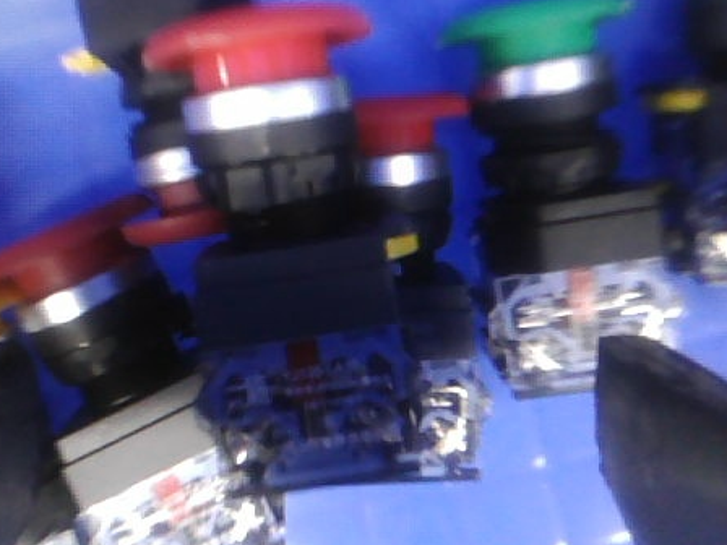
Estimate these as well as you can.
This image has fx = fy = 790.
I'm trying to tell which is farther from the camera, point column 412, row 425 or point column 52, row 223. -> Point column 52, row 223
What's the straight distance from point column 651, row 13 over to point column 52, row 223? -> 5.7 in
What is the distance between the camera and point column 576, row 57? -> 6.0 in
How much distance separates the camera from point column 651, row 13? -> 7.2 in
